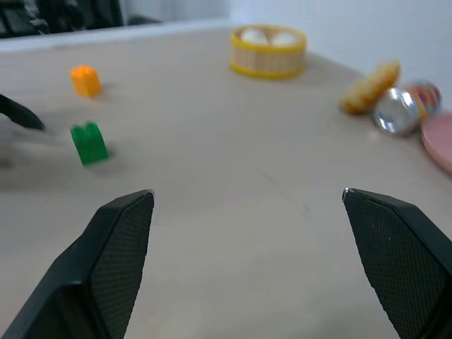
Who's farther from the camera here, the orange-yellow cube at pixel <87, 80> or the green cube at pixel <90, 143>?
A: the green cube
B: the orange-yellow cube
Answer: B
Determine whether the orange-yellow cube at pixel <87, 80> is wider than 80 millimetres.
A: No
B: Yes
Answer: A
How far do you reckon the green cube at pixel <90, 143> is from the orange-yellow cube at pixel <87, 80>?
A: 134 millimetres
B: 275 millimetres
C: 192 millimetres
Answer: C
